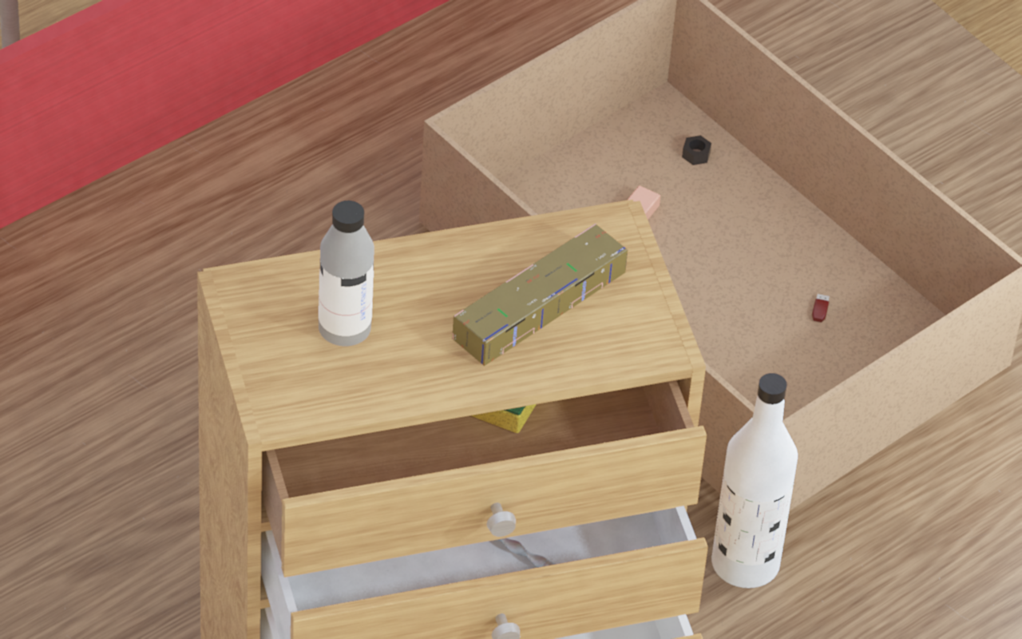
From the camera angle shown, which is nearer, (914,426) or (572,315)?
(572,315)

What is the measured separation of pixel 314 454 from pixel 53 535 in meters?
0.643

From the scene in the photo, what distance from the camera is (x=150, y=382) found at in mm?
4597

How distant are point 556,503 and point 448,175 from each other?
36.76 inches

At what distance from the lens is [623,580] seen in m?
3.869

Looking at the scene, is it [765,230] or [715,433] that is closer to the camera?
[715,433]

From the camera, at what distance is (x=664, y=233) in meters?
4.792

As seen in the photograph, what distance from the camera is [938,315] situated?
4727 mm

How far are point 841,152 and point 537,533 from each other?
923 mm

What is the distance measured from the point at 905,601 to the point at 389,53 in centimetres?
102.1

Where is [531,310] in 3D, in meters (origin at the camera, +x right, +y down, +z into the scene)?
(0.019, -0.009, 3.828)

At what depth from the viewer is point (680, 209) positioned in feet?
15.813

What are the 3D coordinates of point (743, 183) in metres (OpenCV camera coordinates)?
(0.282, -0.165, 4.855)

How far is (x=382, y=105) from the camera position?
4916 mm

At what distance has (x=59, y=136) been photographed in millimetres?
4708

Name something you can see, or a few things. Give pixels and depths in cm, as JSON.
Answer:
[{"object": "nut", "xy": [695, 155], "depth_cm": 485.8}, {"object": "bottle", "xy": [756, 492], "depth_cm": 432.0}]

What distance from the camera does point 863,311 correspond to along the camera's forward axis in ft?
15.502

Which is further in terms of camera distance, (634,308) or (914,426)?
(914,426)
